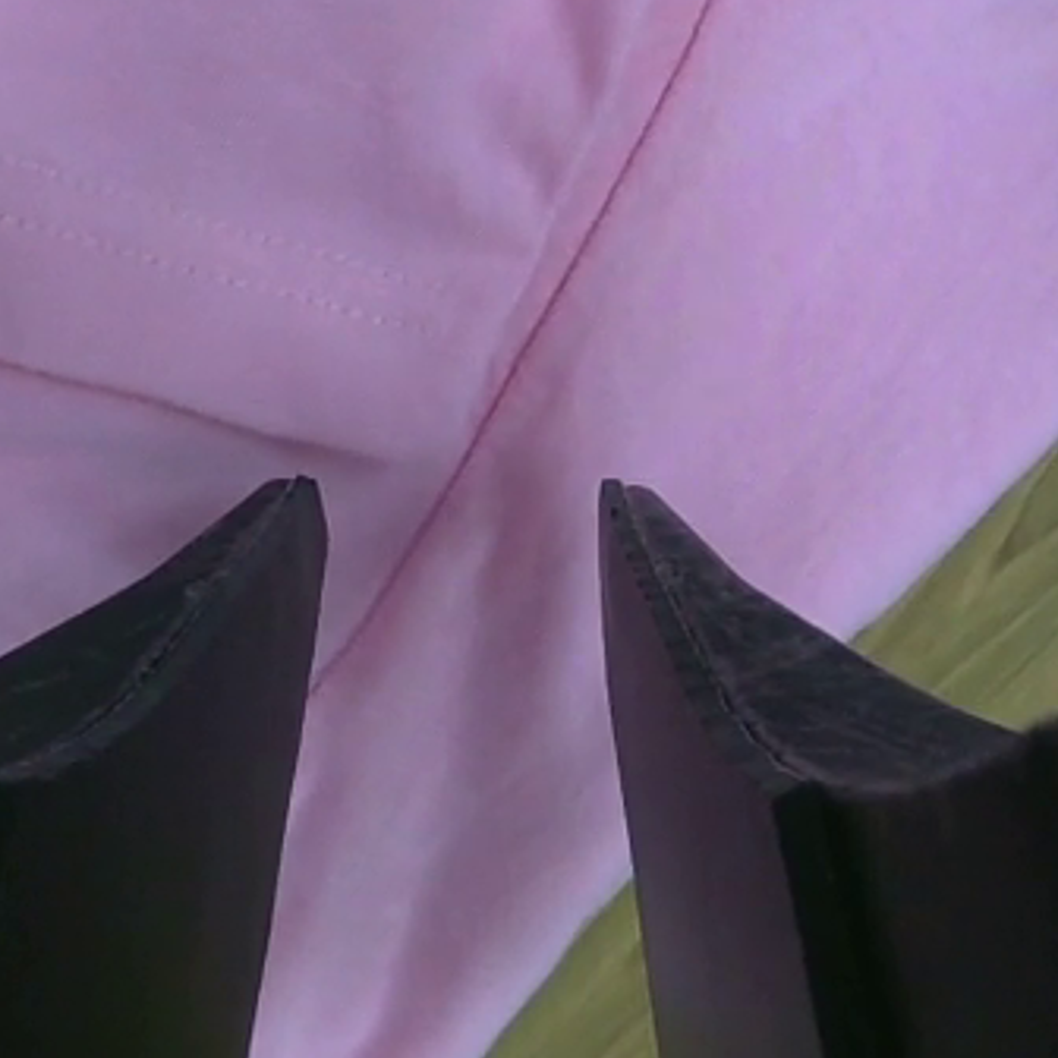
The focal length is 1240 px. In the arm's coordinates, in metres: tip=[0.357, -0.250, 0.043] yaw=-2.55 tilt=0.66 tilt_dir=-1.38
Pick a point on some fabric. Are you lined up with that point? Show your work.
Fabric: at (114, 61)
Going straight down, the gripper lands at: (425, 457)
Offset right in the picture ~ -0.035 m
Offset up in the picture ~ 0.052 m
Picture right, in the arm's axes = (cos(yaw), sin(yaw)) = (cos(-2.55), sin(-2.55)) = (-0.830, -0.558)
Picture up, in the arm's axes = (-sin(yaw), cos(yaw)) = (0.558, -0.830)
Move = offset right * picture right + offset up * picture up = -0.035 * (-0.830, -0.558) + 0.052 * (0.558, -0.830) = (0.058, -0.024) m
New position = tip + move = (0.357, -0.250) + (0.058, -0.024) = (0.415, -0.274) m
Distance to move = sqrt(0.058**2 + (-0.024)**2) = 0.063 m
Lined up (within 0.02 m)? 0.063 >= 0.02, so no
